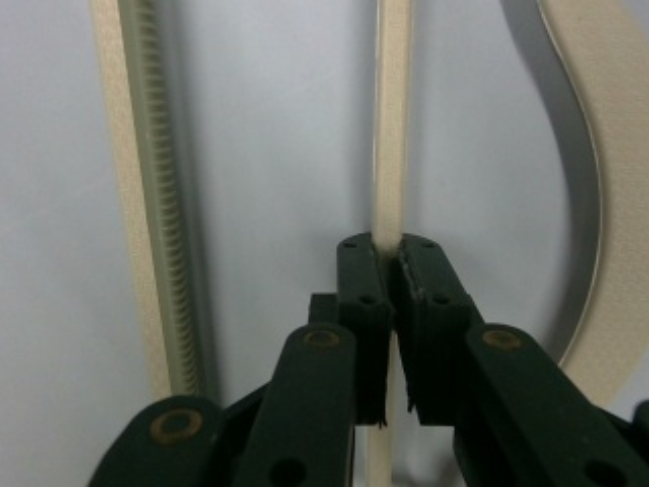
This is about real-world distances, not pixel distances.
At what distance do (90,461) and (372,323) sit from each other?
4.63 inches

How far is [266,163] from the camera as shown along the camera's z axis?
106 mm

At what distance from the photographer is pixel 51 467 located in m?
0.14

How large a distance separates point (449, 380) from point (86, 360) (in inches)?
4.08

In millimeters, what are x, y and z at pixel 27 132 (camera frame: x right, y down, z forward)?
(-71, -27, 108)

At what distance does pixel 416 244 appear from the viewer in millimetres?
89

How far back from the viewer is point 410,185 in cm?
10.2

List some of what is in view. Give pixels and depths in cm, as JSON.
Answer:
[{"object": "wide curved shoulder", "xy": [629, 153], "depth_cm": 7.9}, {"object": "ribbed bar", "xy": [147, 203], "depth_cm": 8.8}]

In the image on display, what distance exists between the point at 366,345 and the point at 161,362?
0.05 m

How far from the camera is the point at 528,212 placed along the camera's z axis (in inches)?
4.10

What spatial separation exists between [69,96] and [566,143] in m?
0.12

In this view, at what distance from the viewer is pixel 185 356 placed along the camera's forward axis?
4.02 inches

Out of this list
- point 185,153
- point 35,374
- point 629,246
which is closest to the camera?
point 629,246

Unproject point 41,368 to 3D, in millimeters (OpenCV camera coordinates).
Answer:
(-80, 36, 129)

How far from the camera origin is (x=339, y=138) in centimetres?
10.3

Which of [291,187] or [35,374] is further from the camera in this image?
[35,374]

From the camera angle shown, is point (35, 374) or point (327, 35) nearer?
point (327, 35)

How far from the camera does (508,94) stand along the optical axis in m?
0.10
